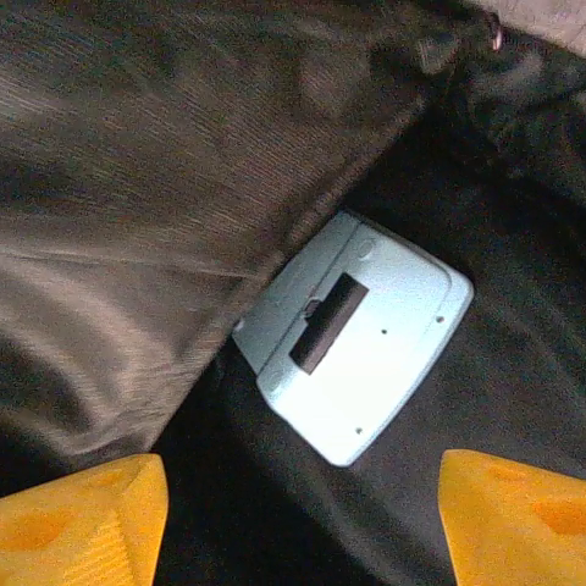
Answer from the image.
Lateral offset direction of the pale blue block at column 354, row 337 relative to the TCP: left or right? Right
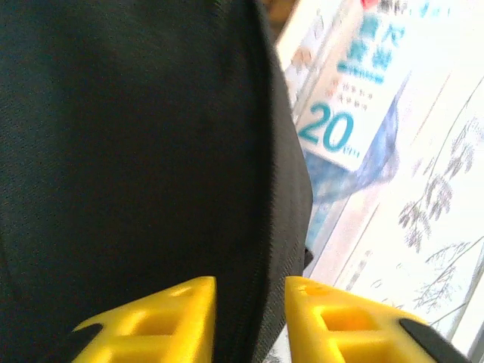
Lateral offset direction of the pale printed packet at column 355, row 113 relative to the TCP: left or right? Right
